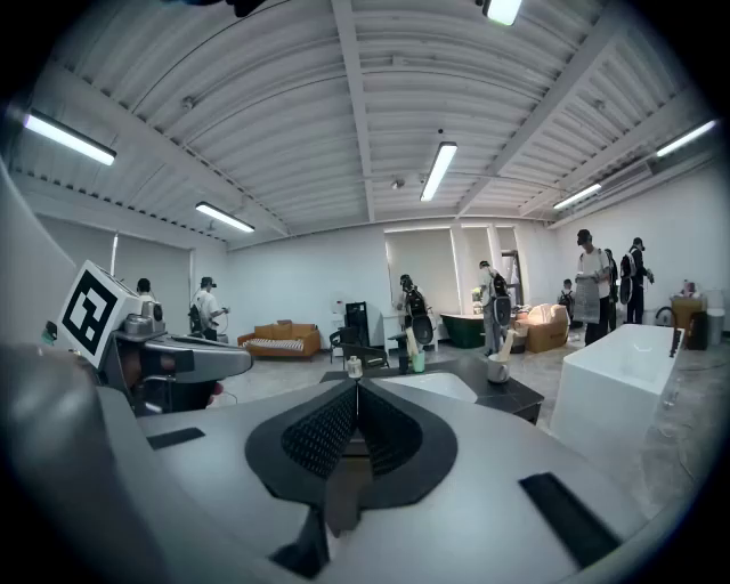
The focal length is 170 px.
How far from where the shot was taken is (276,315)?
365.6 cm

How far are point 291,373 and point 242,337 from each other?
1713mm

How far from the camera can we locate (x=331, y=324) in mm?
3373

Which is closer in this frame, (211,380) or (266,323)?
(211,380)

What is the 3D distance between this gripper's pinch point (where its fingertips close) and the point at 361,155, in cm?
223.4

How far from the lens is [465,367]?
0.731 metres

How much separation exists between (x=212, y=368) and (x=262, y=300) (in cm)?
414.7

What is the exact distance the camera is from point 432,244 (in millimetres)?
3615

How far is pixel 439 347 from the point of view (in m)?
3.156

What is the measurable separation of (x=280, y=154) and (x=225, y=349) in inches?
92.66

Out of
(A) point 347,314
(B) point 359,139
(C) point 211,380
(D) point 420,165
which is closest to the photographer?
(C) point 211,380

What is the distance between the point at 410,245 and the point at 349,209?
1506mm

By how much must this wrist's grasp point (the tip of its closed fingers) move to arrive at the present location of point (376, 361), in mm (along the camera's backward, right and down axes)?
(-1716, 178, 697)

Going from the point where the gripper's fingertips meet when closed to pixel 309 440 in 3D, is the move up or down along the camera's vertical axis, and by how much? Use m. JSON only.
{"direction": "down", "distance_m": 0.025}

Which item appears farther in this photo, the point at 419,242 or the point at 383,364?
the point at 419,242

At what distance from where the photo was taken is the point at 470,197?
2645mm

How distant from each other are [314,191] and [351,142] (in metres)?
1.080

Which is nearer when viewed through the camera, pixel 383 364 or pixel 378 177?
pixel 383 364

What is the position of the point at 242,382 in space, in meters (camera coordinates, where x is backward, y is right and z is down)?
(-2.142, -1.806, 1.362)

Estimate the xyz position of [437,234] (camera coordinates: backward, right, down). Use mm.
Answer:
(-3615, 1723, -1332)

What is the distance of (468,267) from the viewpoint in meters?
3.496

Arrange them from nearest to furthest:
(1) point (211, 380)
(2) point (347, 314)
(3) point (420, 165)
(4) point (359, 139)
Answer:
(1) point (211, 380) → (4) point (359, 139) → (3) point (420, 165) → (2) point (347, 314)

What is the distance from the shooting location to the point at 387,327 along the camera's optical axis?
3063 mm

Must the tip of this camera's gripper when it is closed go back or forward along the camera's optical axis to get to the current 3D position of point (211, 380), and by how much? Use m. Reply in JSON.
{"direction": "forward", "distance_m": 0.026}

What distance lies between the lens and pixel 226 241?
363.6cm

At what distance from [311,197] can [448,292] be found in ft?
10.907

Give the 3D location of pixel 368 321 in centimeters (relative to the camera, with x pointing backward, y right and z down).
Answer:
(-355.8, 15.7, 58.6)
